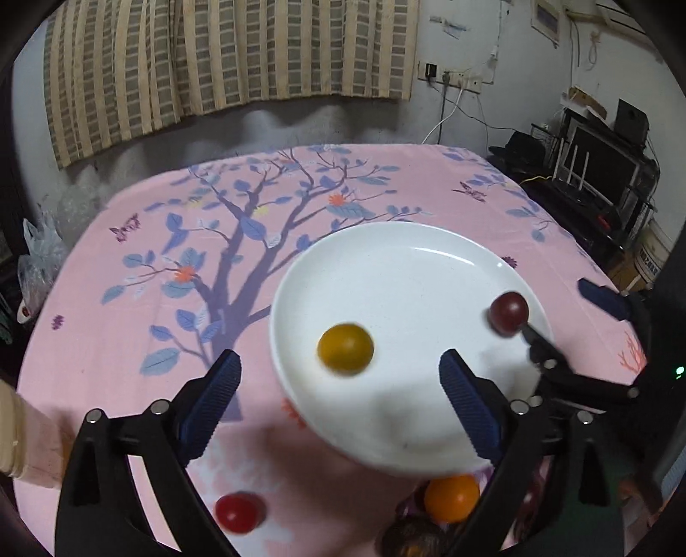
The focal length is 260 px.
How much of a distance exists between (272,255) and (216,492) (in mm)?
243

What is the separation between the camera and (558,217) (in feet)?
2.372

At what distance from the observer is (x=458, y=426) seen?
0.161 m

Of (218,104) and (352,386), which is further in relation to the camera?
(218,104)

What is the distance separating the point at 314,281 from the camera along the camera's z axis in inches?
9.52

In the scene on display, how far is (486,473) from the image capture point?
13.6cm

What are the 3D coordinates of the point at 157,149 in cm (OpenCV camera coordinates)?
(-68.7, -50.2, 72.5)

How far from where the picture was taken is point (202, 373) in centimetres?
19.1

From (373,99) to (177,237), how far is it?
0.899 m

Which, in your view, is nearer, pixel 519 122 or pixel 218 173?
pixel 218 173

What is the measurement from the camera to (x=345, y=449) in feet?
0.422

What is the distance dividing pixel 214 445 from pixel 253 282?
6.41 inches

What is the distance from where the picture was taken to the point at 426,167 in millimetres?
488

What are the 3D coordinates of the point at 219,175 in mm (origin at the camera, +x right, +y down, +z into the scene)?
(-224, -199, 430)

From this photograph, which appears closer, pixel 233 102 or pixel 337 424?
pixel 337 424

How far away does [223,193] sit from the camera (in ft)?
1.255

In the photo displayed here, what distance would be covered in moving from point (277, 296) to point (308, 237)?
12.6 centimetres

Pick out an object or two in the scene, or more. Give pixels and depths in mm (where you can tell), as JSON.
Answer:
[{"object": "red cherry tomato", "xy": [238, 512]}, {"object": "dark fruit", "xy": [407, 540]}, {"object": "yellow-green citrus fruit", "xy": [345, 349], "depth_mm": 175}, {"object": "white plate", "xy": [412, 266], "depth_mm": 273}]
